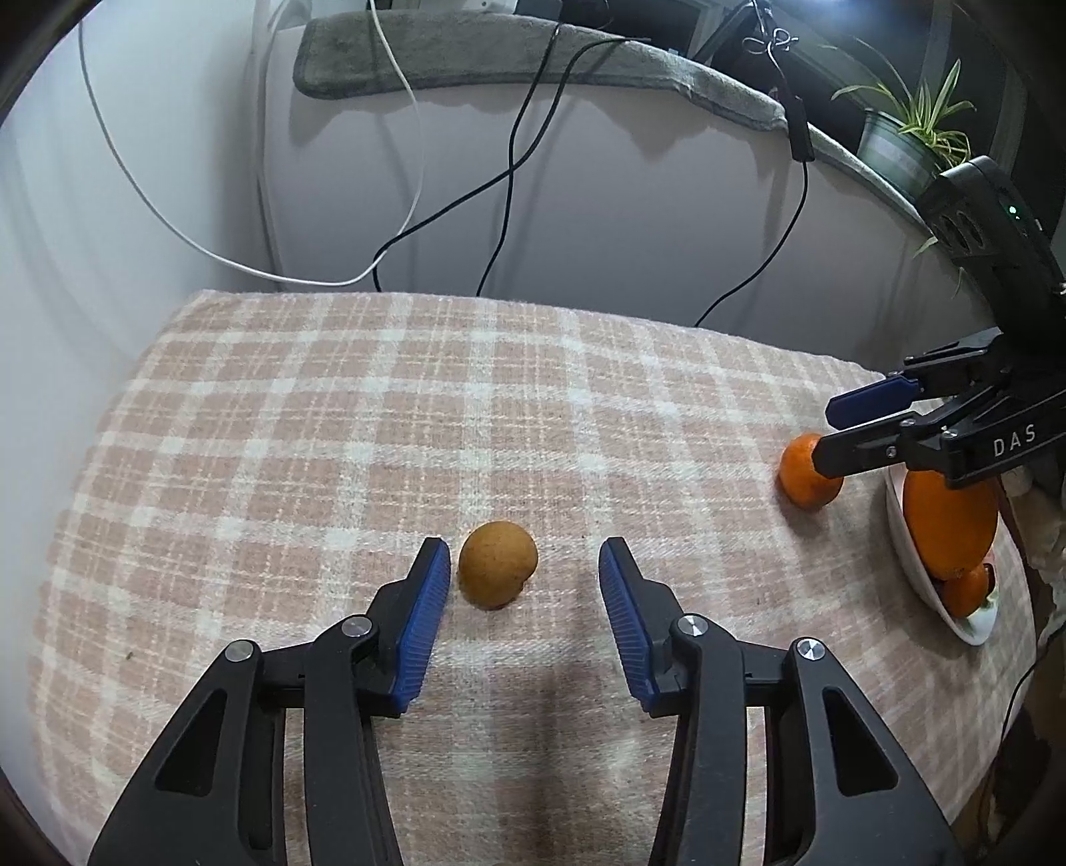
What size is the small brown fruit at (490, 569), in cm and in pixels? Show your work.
Physical size ≈ 3.0 cm
Opposite edges: (468, 601), (520, 526)
Apparent size = √((520 - 468)² + (601 - 526)²) = 91 px
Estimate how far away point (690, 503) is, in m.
0.170
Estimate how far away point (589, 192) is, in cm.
32.1
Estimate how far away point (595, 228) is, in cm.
35.1
